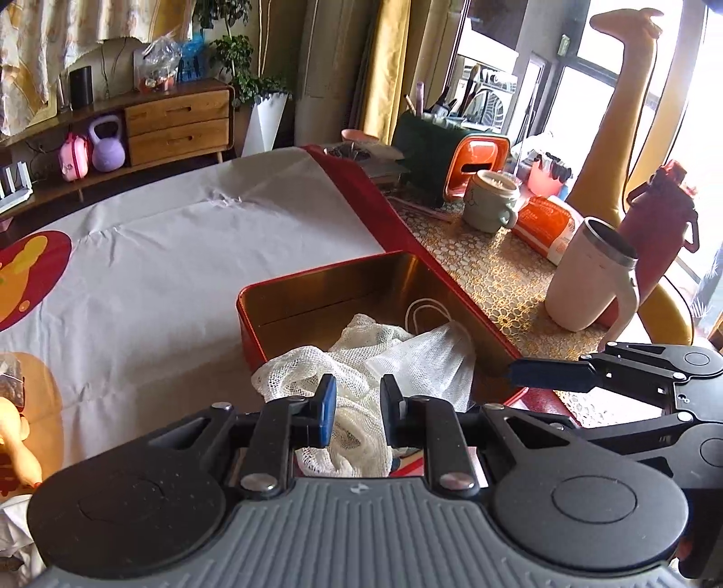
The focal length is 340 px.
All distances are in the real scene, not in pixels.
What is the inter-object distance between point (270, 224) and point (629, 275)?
0.453m

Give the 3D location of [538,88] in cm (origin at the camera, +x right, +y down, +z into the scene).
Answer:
(143.2, -168.0, 200.5)

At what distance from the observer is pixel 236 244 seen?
1.293ft

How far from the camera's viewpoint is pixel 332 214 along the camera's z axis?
0.444m

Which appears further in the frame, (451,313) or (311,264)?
(311,264)

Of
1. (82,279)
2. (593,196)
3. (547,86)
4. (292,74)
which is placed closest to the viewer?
(82,279)

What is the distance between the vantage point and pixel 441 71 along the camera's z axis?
4.387ft

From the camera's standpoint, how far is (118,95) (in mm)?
1119

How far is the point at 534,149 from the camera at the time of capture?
2.186 metres

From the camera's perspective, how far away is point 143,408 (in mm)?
224

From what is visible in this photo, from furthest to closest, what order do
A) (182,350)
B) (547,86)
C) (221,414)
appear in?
(547,86), (182,350), (221,414)

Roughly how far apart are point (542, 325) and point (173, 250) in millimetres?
467

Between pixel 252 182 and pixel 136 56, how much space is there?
145.5 cm

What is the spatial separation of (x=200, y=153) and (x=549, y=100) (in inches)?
103.60

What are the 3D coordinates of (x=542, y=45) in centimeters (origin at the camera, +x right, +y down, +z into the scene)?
(135.3, -186.9, 165.7)

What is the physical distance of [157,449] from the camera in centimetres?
6.1

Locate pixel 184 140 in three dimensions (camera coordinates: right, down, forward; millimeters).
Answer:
(-788, -726, 1265)

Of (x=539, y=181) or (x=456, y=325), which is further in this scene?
(x=539, y=181)

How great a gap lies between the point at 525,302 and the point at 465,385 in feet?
0.747

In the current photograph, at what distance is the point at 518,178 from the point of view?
231.6 cm

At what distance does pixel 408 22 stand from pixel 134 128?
1.315 m

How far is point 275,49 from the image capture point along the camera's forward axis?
4.348 ft
